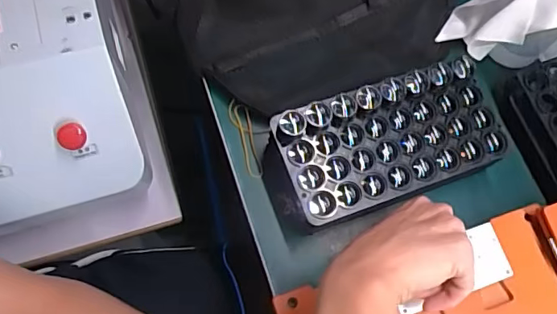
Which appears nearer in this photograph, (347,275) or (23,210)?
(347,275)

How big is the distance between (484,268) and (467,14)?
0.842ft

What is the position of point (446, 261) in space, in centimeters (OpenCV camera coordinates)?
(11.4, 7.1, 33.3)

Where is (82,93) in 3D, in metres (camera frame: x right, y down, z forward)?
(-0.211, -0.068, 0.525)

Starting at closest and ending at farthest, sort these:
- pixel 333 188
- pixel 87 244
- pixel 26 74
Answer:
pixel 333 188
pixel 26 74
pixel 87 244

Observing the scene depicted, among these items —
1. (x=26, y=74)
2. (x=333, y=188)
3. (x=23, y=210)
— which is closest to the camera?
(x=333, y=188)

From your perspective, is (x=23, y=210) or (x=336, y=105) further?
(x=23, y=210)

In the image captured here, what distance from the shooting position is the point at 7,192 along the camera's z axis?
1.784ft

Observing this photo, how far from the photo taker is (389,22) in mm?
505

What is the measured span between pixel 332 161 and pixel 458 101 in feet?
0.429

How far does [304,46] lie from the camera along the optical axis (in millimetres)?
500

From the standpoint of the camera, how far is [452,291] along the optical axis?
1.170ft

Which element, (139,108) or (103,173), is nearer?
(103,173)

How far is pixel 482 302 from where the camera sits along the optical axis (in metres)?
0.405

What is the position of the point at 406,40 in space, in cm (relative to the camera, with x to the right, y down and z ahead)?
(13.2, -12.0, 50.3)

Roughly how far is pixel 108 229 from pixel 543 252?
19.77 inches

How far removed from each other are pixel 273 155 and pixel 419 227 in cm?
16.4

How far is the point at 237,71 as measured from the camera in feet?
1.587

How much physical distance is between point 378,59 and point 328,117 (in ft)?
0.411

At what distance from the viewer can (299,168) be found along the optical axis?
1.342ft

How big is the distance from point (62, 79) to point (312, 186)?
0.297 m

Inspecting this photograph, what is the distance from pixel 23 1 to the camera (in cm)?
52.5

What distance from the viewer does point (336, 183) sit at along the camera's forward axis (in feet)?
1.336
